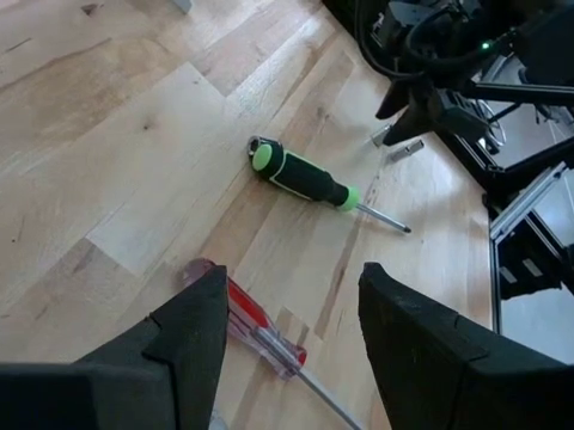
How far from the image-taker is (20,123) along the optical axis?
8.29 inches

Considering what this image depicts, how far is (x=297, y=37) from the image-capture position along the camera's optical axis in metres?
0.469

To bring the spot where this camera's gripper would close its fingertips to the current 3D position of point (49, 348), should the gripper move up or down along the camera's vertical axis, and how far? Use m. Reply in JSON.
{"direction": "down", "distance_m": 0.044}

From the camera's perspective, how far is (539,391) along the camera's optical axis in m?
0.047

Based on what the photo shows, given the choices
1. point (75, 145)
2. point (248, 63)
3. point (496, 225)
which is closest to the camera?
point (75, 145)

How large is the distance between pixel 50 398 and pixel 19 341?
175 mm

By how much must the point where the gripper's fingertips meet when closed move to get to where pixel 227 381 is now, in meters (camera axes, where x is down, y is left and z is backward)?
(0.080, 0.038, -0.119)

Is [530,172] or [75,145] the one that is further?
[530,172]

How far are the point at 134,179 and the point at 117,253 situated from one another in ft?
0.174

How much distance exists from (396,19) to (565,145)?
38.9 cm

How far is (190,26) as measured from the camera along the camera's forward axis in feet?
1.136

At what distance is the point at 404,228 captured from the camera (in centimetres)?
43.1

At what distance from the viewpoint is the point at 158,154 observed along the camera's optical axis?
0.868 feet

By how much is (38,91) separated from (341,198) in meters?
0.248

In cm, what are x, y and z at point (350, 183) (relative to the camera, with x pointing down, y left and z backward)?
(-3.3, -6.5, -40.9)

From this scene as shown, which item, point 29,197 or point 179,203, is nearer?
point 29,197

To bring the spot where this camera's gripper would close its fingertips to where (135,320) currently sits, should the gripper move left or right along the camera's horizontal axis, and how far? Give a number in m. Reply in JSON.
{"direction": "left", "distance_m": 0.086}

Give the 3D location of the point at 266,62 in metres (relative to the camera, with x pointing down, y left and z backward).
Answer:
(-0.158, 0.022, -0.401)

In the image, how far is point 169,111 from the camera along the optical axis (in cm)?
28.8

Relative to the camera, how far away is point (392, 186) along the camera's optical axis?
1.526ft

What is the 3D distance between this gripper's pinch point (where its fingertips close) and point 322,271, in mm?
217

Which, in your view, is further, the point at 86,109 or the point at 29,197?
the point at 86,109

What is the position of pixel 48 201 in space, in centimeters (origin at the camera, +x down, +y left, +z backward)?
(-0.8, 13.1, -20.4)

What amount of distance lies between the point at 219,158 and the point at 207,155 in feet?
0.036

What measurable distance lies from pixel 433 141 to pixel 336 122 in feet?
0.777

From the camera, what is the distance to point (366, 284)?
97 mm

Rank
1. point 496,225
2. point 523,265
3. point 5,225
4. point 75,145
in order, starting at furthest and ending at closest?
point 523,265 → point 496,225 → point 75,145 → point 5,225
